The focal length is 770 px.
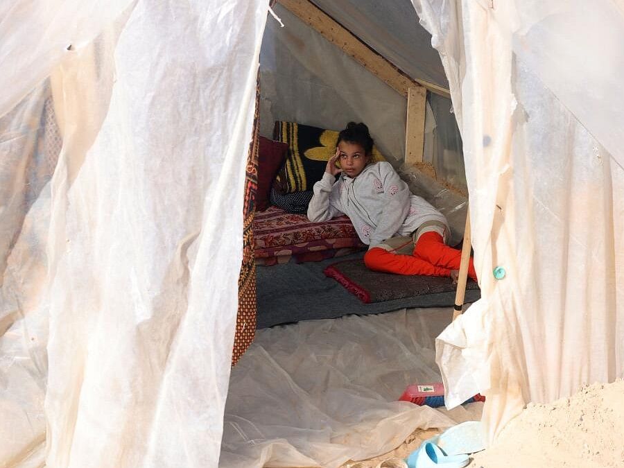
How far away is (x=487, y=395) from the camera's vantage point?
2188 millimetres

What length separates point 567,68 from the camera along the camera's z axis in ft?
6.67

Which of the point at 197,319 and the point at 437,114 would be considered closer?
the point at 197,319

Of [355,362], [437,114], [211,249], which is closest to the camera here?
[211,249]

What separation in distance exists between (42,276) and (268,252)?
6.93ft

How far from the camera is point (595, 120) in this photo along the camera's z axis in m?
2.06

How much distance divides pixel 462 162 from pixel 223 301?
9.03 feet

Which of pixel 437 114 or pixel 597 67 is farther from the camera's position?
pixel 437 114

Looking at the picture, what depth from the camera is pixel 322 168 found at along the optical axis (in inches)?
188

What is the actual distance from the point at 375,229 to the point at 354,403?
1694 mm

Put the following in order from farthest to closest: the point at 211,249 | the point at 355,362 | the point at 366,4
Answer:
the point at 366,4
the point at 355,362
the point at 211,249

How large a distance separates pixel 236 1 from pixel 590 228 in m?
1.13

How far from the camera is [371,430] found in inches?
97.1

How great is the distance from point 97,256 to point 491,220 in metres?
1.03

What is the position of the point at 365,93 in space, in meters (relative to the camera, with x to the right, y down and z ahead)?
(0.32, -0.85, 4.69)

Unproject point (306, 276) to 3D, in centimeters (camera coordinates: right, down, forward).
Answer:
(-3, 21, 393)

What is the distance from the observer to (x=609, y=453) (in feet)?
6.89

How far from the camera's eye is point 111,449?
1.94 metres

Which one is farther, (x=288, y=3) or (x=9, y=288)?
(x=288, y=3)

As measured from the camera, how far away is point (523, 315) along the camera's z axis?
7.02ft

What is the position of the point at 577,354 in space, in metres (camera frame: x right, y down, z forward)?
(0.75, 0.34, 2.19)

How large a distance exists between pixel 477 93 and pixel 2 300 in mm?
1360

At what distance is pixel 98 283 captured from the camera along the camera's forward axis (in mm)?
1952
